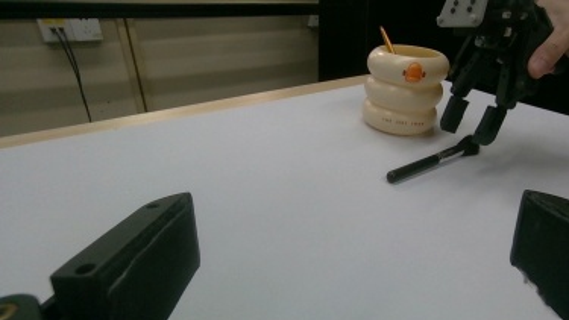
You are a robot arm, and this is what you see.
object width the cream ringed holder seen at 404,91: 0.097 meters
range the makeup brush seen at 430,163 to the cream ringed holder seen at 404,91: 0.100 meters
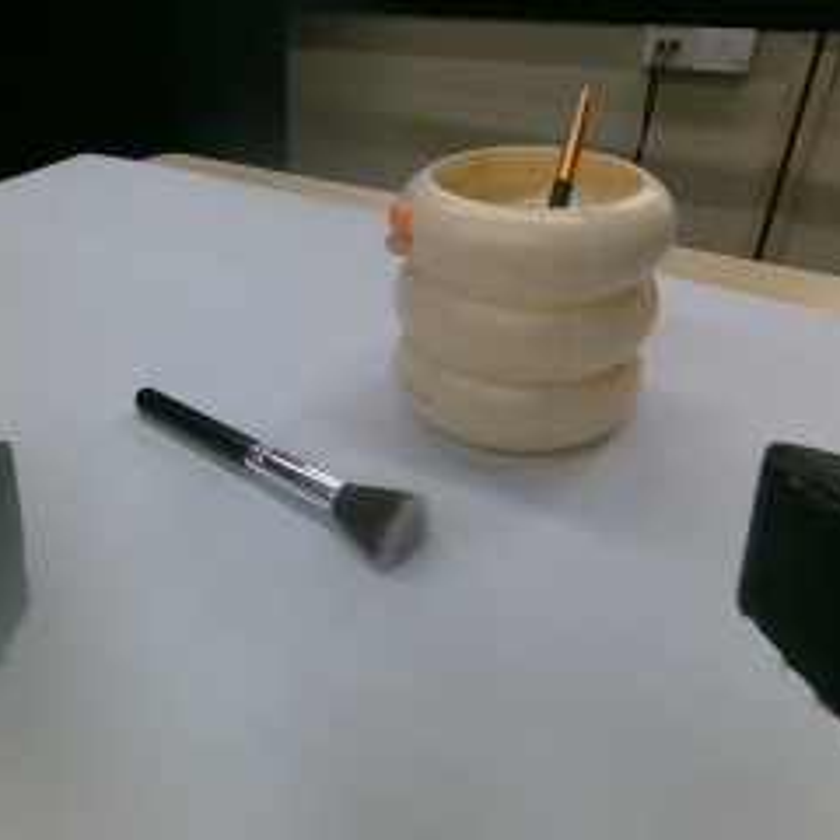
range the thin brush handle seen at 568,145 to the black makeup brush seen at 281,474: 0.176 meters
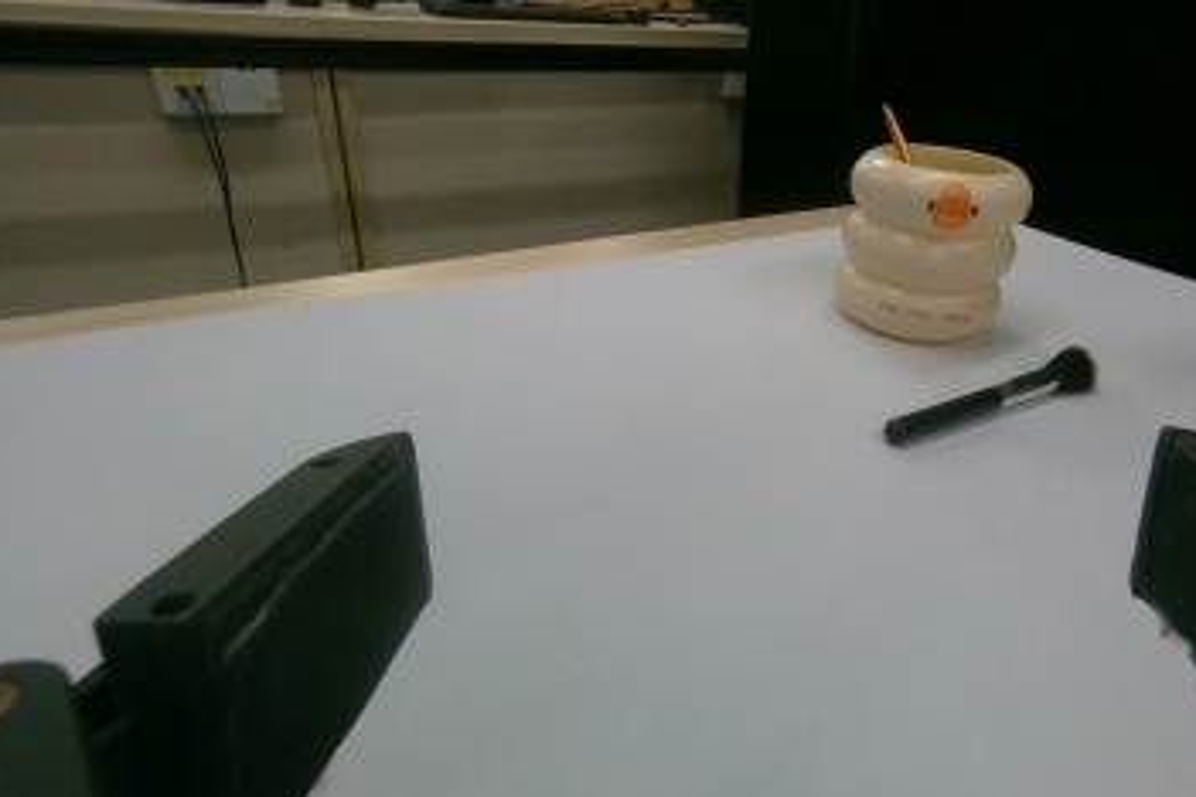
range the cream ringed holder seen at 931,243 to the black makeup brush seen at 989,396: 0.096 meters
